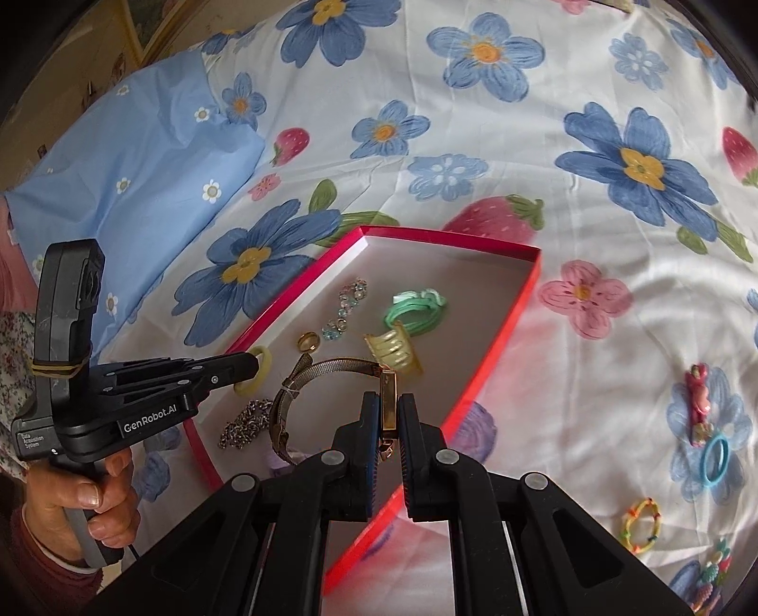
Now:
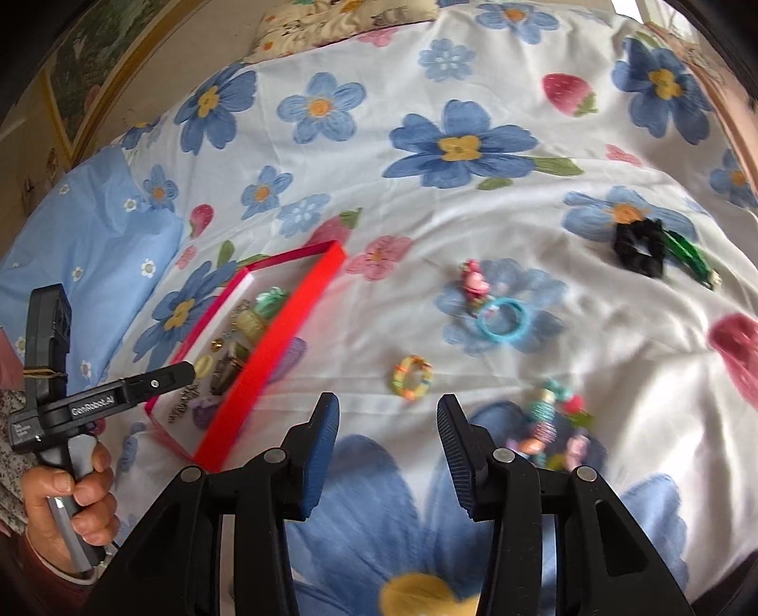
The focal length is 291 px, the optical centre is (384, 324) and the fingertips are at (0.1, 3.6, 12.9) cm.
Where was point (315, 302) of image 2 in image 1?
[505, 345]
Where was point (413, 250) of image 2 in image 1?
[633, 309]
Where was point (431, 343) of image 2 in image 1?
[659, 476]
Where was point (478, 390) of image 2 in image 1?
[685, 549]
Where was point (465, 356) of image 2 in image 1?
[682, 500]
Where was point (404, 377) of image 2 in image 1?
[632, 524]
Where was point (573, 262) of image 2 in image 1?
out of view
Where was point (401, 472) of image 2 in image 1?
out of view
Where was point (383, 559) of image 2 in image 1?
out of view
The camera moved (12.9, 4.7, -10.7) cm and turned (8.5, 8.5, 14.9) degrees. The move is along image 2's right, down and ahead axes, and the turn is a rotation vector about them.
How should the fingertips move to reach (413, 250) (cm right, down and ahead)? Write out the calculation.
Same point in image 1: (633, 309)
Lens distortion: too large to triangulate
Depth by eye ≈ 30.0 cm
Right of the camera ≈ 3.0 cm
Down from the camera ≈ -7.8 cm
From the fingertips = (right, down, depth) - fingertips = (3.0, -7.8, 30.0) - (0.1, 3.6, 12.9) = (2.9, -11.4, 17.1) cm
Between the fingers? no
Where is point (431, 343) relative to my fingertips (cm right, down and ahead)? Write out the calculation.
Same point in image 1: (659, 476)
Lens distortion: too large to triangulate
Depth by eye ≈ 21.2 cm
Right of the camera = (x - centre x) * depth / focal length = (431 - 384) * 21.2 / 291 = 3.4 cm
Down from the camera = (y - centre y) * depth / focal length = (343 - 324) * 21.2 / 291 = 1.4 cm
From the fingertips = (right, down, depth) - fingertips = (3.4, 1.4, 21.2) - (0.1, 3.6, 12.9) = (3.3, -2.2, 8.3) cm
Between the fingers? no
